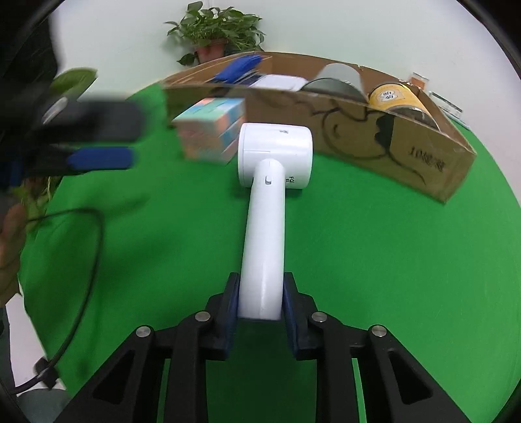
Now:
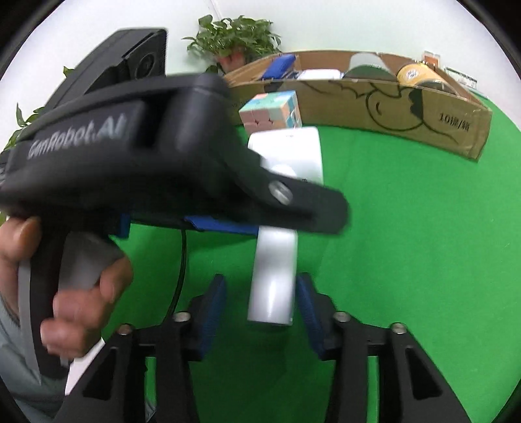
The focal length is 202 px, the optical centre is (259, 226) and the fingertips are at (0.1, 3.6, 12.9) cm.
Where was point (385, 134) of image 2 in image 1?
[339, 160]
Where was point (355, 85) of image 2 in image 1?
[312, 100]
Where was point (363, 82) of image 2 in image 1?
[324, 98]
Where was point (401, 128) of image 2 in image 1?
[359, 156]
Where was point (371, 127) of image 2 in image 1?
[324, 150]
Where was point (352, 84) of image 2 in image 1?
[310, 99]
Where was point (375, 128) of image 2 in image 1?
[328, 152]
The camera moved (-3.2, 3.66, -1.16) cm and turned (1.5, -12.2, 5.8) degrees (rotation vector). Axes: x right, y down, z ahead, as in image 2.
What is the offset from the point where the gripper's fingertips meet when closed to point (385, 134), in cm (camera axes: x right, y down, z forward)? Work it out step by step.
Match in image 1: (339, 160)
Lens distortion: too large to triangulate
Depth ≈ 18.8 cm
Right of the camera ≈ 15.0 cm
Down from the camera ≈ -11.1 cm
From the fingertips = (right, down, depth) − fingertips = (15.0, -11.1, 18.8) − (0.1, 3.6, 12.9) = (14.9, -14.7, 5.9) cm
Would closing now pinch that exact spot? no
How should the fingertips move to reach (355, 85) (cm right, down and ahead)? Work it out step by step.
Match in image 1: (312, 100)
Lens distortion: too large to triangulate
Depth ≈ 15.9 cm
Right of the camera ≈ 10.3 cm
Down from the camera ≈ -15.2 cm
From the fingertips = (right, down, depth) − fingertips = (10.3, -15.2, 15.9) − (0.1, 3.6, 12.9) = (10.2, -18.8, 3.0) cm
Would closing now pinch that exact spot? no
